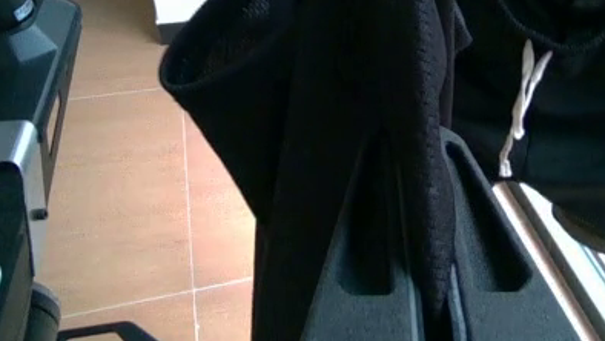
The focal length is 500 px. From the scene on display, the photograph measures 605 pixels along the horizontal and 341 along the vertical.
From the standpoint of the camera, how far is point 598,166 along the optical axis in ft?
1.496

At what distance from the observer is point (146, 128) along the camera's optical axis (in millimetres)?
1623

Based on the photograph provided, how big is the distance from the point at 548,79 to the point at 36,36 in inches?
19.90

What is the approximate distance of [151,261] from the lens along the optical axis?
1318 mm

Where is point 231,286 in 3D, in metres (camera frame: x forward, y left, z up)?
(1.263, 0.173, -0.286)

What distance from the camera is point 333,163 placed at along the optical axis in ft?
0.459

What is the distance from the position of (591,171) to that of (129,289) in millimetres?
1109

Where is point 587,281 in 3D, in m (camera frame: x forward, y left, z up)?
(1.226, -0.751, -0.297)

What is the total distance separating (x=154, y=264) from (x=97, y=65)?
0.867 metres

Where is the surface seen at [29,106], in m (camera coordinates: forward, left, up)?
(0.483, 0.244, 0.058)

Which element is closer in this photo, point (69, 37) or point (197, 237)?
point (69, 37)

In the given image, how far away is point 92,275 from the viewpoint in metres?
1.300

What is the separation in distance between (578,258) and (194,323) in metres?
1.011

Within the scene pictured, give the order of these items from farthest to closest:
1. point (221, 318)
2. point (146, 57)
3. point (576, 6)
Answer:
point (146, 57) → point (221, 318) → point (576, 6)

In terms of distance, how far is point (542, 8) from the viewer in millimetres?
431

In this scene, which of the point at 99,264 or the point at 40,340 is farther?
the point at 99,264

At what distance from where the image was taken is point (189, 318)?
121.5 centimetres

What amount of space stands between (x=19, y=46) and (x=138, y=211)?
0.939 m

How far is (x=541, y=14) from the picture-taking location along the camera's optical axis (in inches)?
17.06

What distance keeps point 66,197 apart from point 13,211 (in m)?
1.104

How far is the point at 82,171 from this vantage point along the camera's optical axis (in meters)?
1.519

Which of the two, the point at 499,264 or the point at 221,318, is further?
the point at 221,318

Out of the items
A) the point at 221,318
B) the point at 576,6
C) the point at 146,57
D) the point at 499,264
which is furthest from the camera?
the point at 146,57
